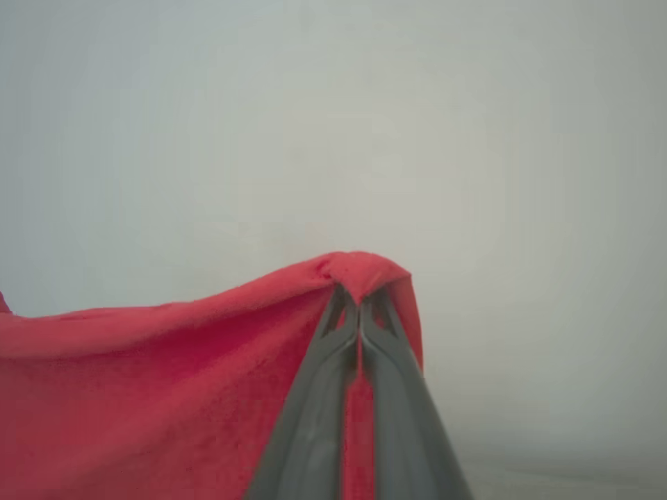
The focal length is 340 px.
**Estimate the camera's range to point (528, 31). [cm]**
Close to 31.8 cm.

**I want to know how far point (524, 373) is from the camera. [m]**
Its depth is about 0.408 m.

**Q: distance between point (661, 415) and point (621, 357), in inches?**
approx 3.8 in

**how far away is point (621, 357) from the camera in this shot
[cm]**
Approximately 35.3 cm.

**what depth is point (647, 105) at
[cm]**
About 28.7 cm.

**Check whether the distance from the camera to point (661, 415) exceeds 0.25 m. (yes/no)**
Yes

